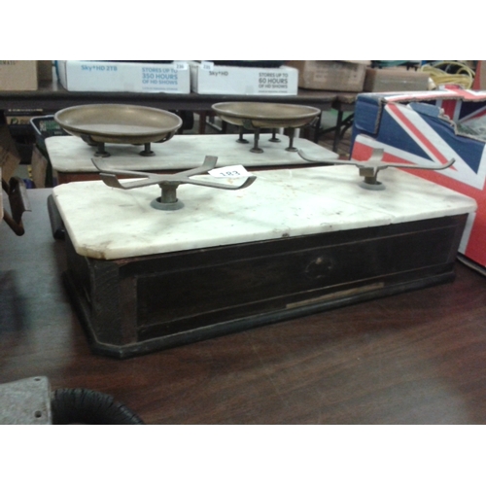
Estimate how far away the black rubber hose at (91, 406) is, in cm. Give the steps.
Edges: (51, 420), (141, 420)
Physical size ≈ 10.8 cm
Size in the image = 141 - 51 = 90 px
Focal length ≈ 480 px
Distance = focal length × physical size / size in the image = 480 × 10.8 / 90 = 57.6 cm
